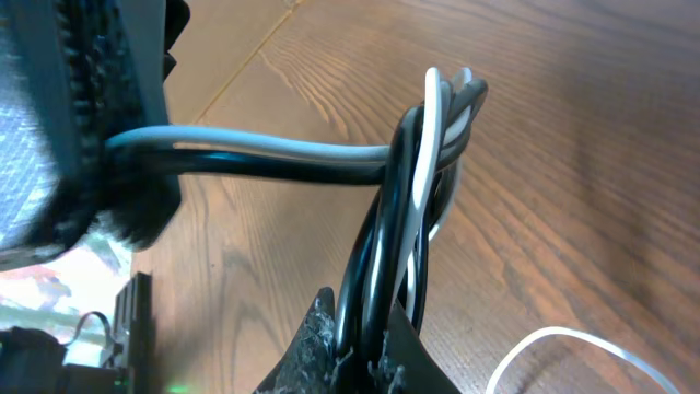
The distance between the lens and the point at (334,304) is 8 cm.
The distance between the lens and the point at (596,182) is 23 cm.
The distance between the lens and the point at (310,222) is 39 cm.
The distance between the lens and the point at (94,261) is 93 cm.
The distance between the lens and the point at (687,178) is 20 cm.
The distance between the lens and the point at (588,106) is 26 cm.
